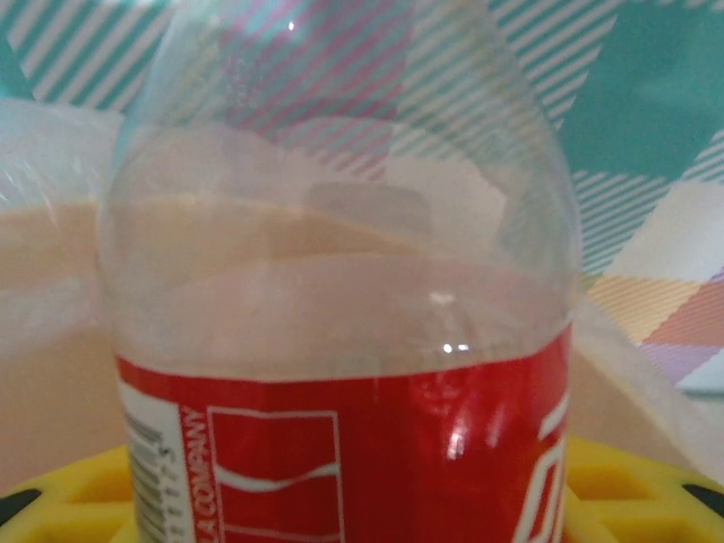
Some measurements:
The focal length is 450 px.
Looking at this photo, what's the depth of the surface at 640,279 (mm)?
331 millimeters.
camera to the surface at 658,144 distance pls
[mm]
241 millimeters.
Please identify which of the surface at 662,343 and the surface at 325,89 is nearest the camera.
The surface at 325,89.
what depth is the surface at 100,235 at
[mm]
129 millimeters.
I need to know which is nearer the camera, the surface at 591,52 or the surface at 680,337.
The surface at 591,52.
